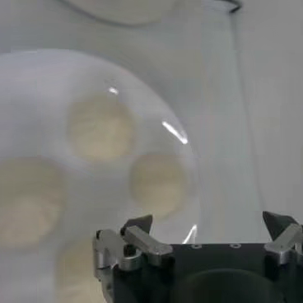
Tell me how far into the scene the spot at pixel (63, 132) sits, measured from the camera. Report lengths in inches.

12.8 inches

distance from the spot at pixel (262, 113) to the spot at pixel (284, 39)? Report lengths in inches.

5.8 inches

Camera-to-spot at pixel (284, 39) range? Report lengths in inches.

19.1 inches

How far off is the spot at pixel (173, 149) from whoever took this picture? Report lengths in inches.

15.4 inches

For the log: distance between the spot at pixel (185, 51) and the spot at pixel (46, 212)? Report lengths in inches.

13.3 inches

